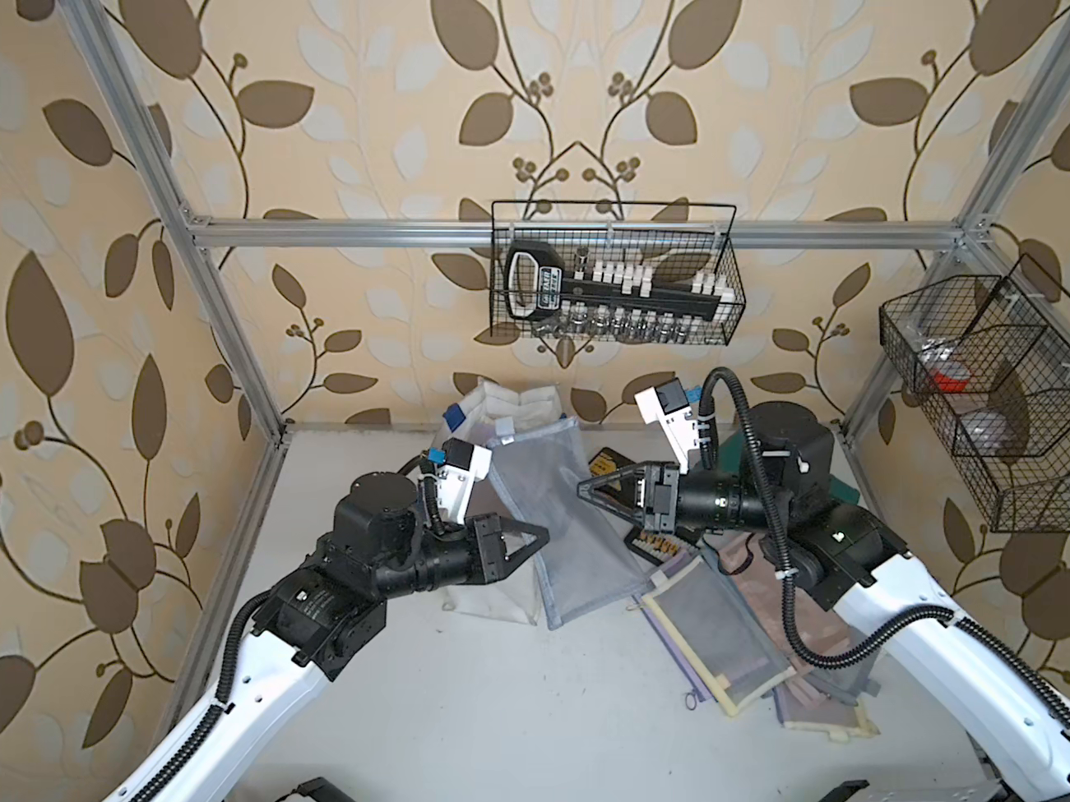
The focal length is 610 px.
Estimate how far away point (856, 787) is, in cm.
67.2
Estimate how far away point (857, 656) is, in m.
0.458
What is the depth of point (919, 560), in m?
0.491
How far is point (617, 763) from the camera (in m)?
0.852
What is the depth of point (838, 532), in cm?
50.6
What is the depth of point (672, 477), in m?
0.549
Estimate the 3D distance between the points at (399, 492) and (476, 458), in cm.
12.2
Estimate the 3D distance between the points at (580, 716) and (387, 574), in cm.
45.5
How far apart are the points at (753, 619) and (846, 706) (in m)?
0.166
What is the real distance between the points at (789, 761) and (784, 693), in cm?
9.2
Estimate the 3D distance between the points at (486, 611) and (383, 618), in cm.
44.9
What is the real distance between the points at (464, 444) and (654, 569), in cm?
52.2
